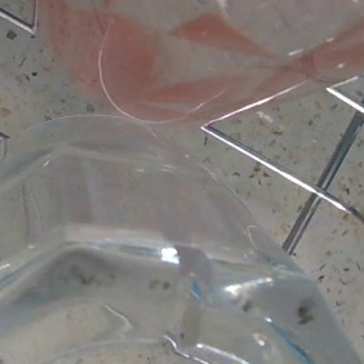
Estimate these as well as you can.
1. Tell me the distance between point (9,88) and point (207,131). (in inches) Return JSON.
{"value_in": 2.7}
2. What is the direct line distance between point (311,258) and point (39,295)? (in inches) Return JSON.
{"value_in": 5.7}
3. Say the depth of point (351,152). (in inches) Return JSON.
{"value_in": 7.8}
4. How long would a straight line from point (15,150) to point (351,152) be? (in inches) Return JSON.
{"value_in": 4.8}
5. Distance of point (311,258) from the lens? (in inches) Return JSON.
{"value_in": 7.7}
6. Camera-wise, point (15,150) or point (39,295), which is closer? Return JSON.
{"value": "point (39,295)"}
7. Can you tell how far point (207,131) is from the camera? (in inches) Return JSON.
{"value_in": 7.1}
